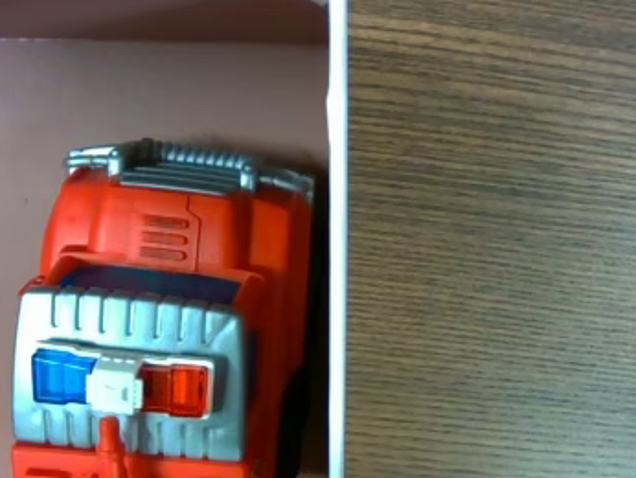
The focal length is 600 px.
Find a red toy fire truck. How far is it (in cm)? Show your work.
Location: (160, 333)
Opposite edges: (14, 380), (281, 402)
Size in pixels = √((281 − 14)² + (402 − 380)²) = 268 px
Physical size ≈ 4.8 cm
Distance = focal length × physical size / size in pixels = 600 × 4.8 / 268 = 10.7 cm
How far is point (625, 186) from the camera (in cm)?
16.2
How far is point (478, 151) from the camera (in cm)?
15.8
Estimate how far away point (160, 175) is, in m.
0.123
